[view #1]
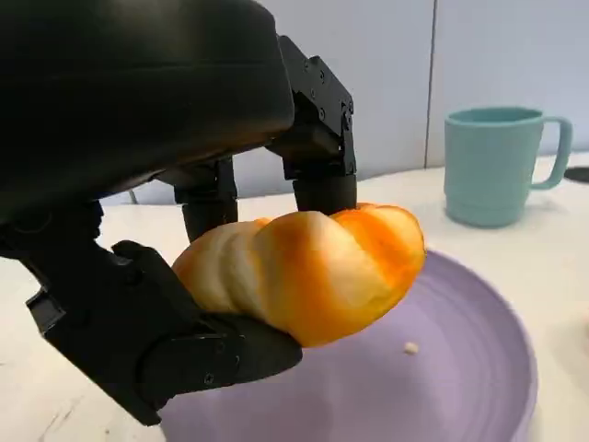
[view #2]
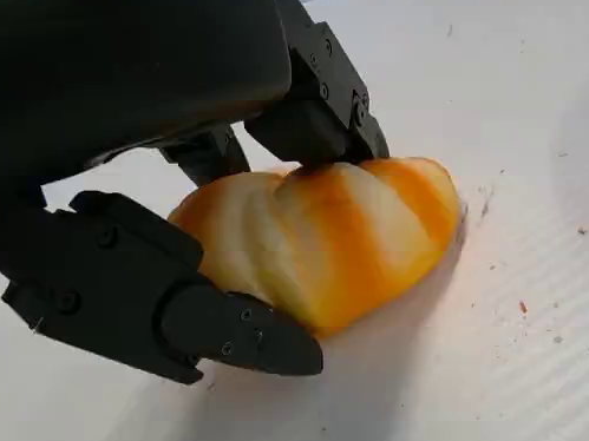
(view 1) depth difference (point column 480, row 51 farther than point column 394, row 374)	21.8 centimeters
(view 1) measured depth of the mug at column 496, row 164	30.5 centimeters
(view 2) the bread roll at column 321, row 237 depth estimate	12.7 centimeters
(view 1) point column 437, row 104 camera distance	44.7 centimeters
